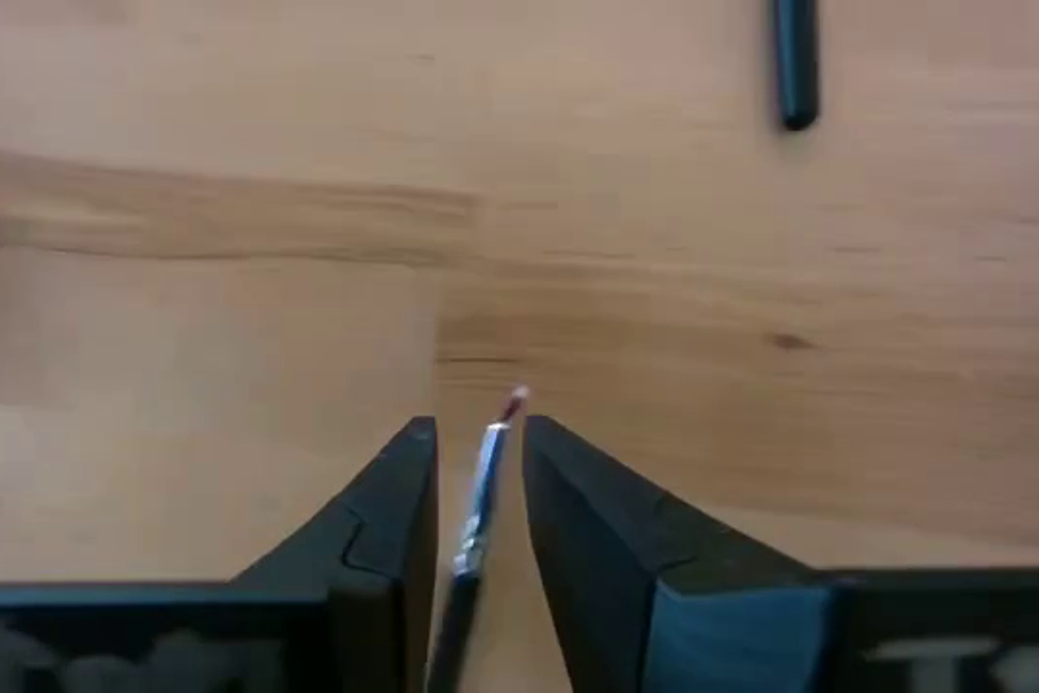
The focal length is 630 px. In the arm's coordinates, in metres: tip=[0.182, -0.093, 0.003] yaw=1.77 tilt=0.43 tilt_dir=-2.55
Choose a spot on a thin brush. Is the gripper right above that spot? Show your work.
Thin brush: pixel (483, 484)
Spot straight below the gripper: (498, 435)
Offset right in the image ≈ -0.003 m
Offset up in the image ≈ -0.010 m
Image right, in the arm's axes = (cos(yaw), sin(yaw)) = (cos(1.77), sin(1.77)) = (-0.198, 0.980)
Image up, in the arm's axes = (-sin(yaw), cos(yaw)) = (-0.980, -0.198)
Move = offset right * image right + offset up * image up = -0.003 * (-0.198, 0.980) + (-0.010) * (-0.980, -0.198) = (0.010, -0.001) m
New position = tip + move = (0.182, -0.093) + (0.010, -0.001) = (0.192, -0.094) m
Distance to move = sqrt(0.010^2 + (-0.001)^2) = 0.010 m
Lined up (within 0.02 m)? 0.010 < 0.02, so yes
